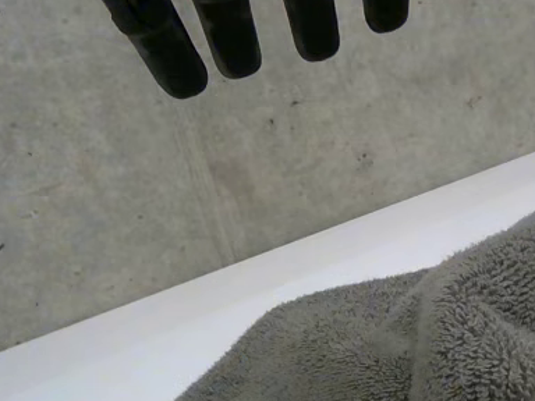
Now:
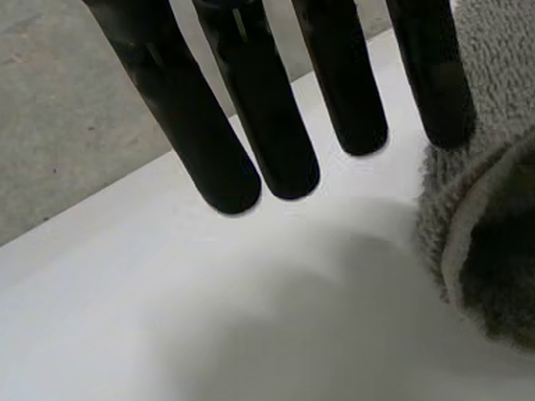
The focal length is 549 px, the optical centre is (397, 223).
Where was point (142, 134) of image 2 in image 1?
[119, 282]
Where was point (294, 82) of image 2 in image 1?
[260, 255]
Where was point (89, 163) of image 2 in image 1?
[68, 301]
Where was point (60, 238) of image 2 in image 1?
[14, 372]
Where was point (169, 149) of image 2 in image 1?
[138, 298]
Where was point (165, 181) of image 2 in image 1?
[112, 338]
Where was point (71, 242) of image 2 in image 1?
[17, 381]
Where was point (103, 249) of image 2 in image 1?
[32, 400]
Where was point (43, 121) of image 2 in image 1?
[40, 264]
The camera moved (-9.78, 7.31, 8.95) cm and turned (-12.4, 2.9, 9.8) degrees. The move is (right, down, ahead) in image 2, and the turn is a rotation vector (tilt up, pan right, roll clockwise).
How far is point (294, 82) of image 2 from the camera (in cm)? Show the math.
Match in image 1: (260, 255)
Lens distortion: small
Corrected for the turn = (260, 255) rotated by (12.4, -2.9, -9.8) degrees = (227, 162)
Parallax in y = 162 - 82 = 80 px
Pixels from centre = 162 - 223 = -61 px
Depth = (focal length × move down - pixels from centre × move ahead) / parallax = (549 × 7.31 - (-61) × 8.95) / 80 = (4013.19 - (-545.95)) / 80 = 4559.14 / 80 = 57.0 cm
